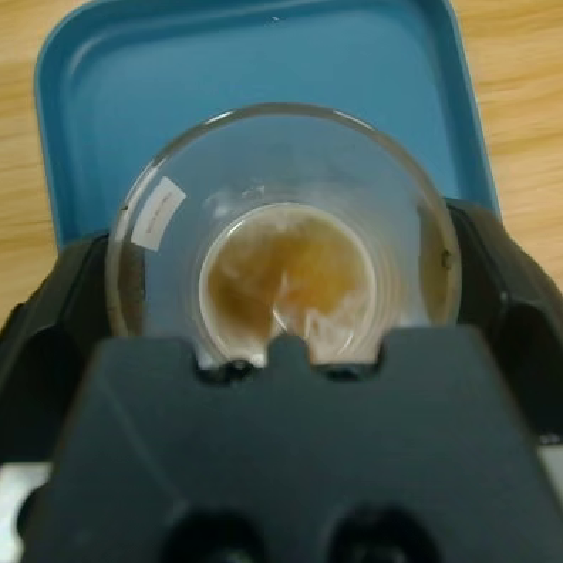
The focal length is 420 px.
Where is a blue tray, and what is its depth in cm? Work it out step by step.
Pixel: (351, 36)
Endpoints: (38, 114), (469, 81)
Apparent span = sqrt((469 - 38)**2 + (114 - 81)**2) = 432 px
Physical span ~ 17.8 cm
Depth = focal length * physical span / apparent span = 420 * 17.8 / 432 = 17.3 cm
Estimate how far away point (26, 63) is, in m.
0.185
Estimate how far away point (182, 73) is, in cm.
18.2
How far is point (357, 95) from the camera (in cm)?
18.2
